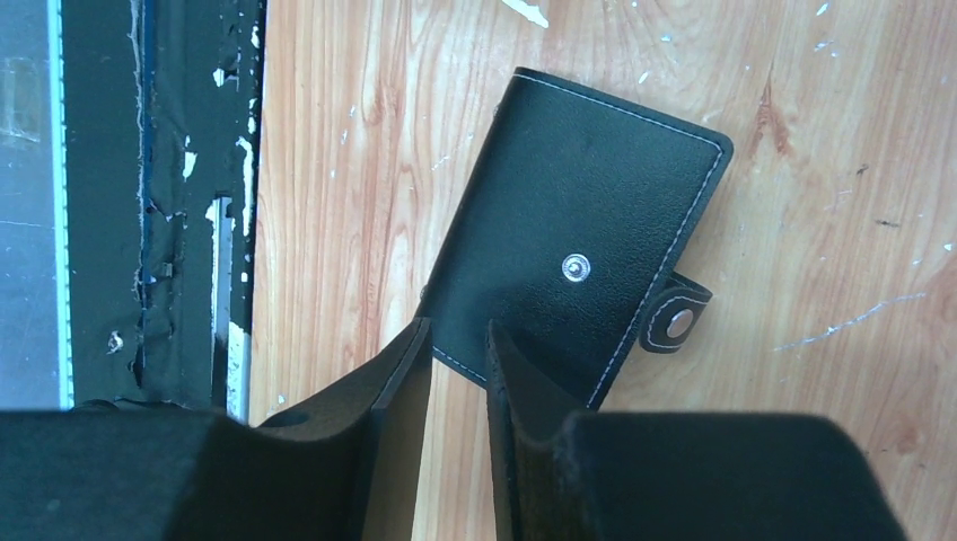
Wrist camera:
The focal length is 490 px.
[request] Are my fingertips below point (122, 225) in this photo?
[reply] yes
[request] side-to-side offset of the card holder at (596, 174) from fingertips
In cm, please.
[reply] right: 4.3
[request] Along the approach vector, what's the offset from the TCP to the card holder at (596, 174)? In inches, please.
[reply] 1.4
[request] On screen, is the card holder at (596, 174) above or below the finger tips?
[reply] above
